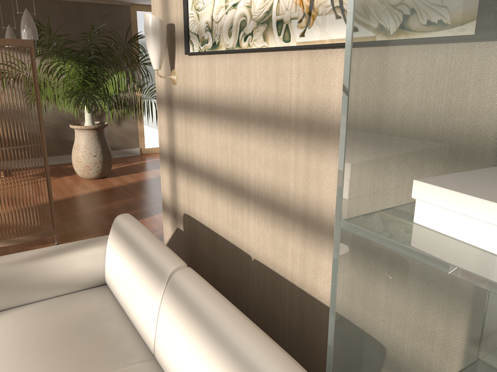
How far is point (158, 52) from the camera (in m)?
2.19
